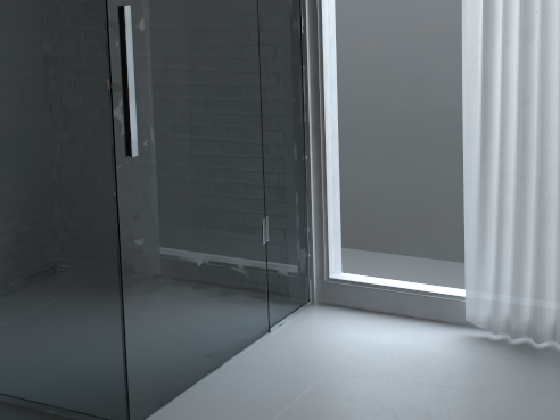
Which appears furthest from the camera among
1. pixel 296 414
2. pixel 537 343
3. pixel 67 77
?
pixel 537 343

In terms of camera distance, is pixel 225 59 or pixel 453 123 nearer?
pixel 225 59

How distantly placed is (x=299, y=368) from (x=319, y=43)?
122 centimetres

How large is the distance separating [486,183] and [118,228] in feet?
4.39

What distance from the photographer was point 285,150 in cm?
381

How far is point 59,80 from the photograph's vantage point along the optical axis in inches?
116

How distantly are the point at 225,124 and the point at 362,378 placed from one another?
0.96 metres

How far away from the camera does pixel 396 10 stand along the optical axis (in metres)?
3.71

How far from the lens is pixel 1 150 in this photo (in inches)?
123

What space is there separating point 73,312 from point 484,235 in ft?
4.76

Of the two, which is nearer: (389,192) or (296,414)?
(296,414)

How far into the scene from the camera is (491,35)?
3.41 m

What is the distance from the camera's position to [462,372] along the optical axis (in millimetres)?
3434

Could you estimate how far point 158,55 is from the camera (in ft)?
10.00

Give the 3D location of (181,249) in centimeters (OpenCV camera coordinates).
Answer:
(-31, 12, 327)

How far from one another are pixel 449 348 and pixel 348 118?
0.95 metres

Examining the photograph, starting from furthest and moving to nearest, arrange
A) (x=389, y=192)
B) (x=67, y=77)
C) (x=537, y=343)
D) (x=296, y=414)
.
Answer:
1. (x=389, y=192)
2. (x=537, y=343)
3. (x=296, y=414)
4. (x=67, y=77)

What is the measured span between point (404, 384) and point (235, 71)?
3.89 feet

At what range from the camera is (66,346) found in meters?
3.18

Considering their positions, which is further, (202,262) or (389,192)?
(389,192)

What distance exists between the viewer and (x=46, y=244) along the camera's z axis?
313cm

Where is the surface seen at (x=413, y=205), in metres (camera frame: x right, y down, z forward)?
(0.51, -0.02, 3.88)

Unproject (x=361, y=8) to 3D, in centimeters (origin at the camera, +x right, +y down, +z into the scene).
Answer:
(31, -77, 378)
